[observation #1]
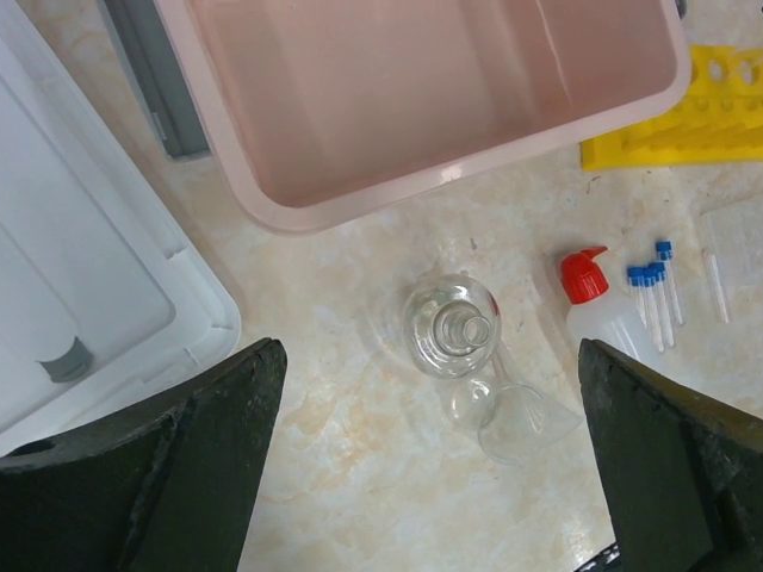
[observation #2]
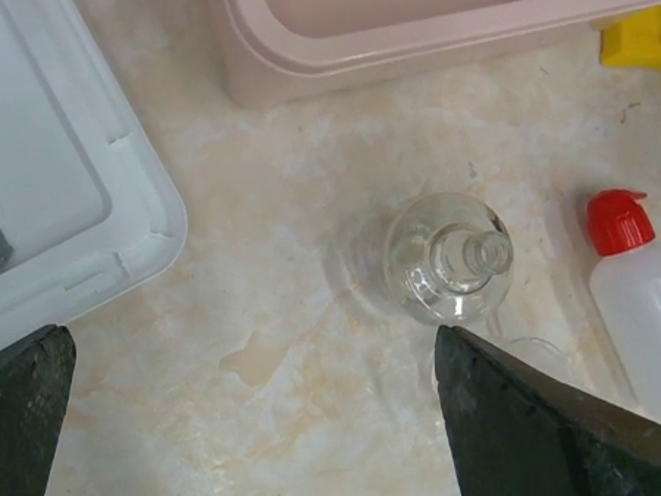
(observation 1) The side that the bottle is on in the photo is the right.
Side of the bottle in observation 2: right.
